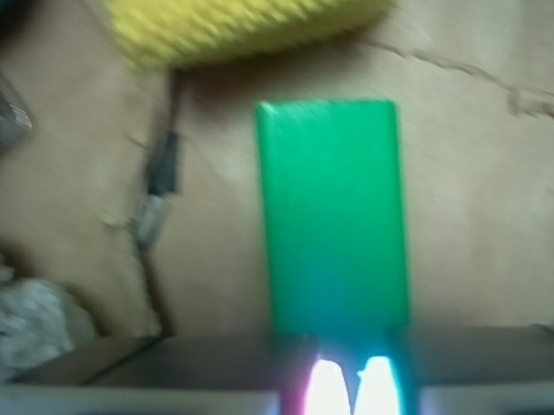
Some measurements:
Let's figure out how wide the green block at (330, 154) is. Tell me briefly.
Around 2.7 cm, I'd say.
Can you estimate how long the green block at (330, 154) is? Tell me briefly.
Roughly 4.7 cm at its longest.
